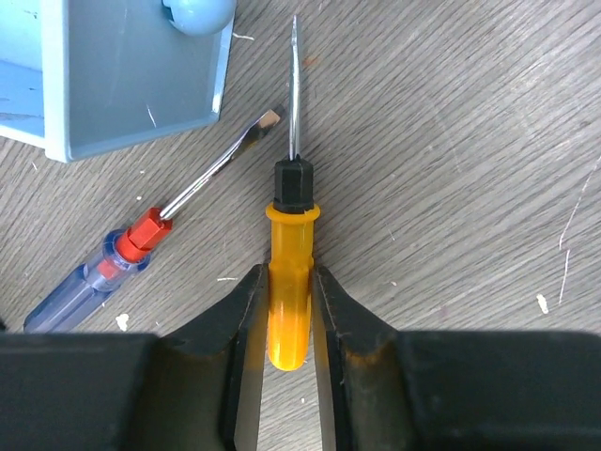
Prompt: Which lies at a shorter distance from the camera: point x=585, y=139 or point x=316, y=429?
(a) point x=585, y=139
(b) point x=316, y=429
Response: (a)

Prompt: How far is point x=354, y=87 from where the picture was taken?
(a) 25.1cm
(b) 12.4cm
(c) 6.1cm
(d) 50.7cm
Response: (b)

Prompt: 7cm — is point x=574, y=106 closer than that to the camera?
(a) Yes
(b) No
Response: (b)

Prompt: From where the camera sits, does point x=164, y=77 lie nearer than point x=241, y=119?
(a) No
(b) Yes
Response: (b)

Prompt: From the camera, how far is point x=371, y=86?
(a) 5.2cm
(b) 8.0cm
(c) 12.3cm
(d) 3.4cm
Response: (c)

